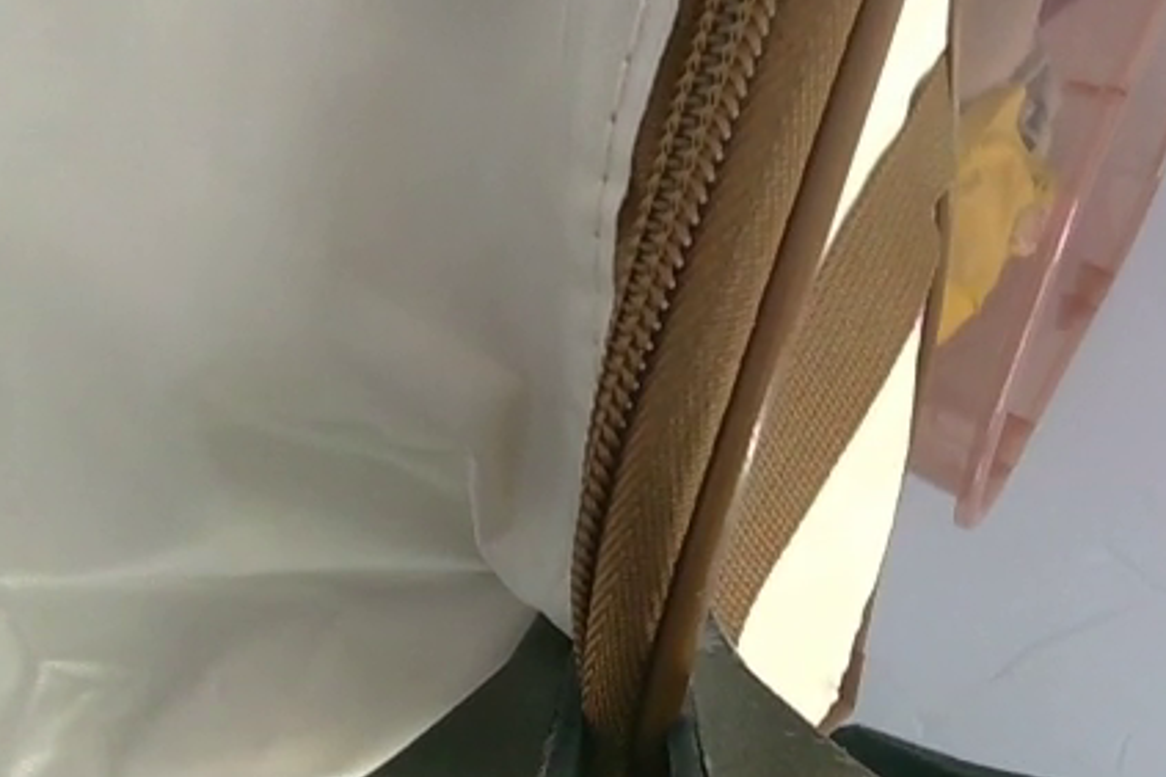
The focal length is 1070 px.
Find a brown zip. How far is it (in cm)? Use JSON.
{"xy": [723, 224], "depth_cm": 8.6}
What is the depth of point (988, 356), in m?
0.501
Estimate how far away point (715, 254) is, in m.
0.087
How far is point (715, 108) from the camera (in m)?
0.085
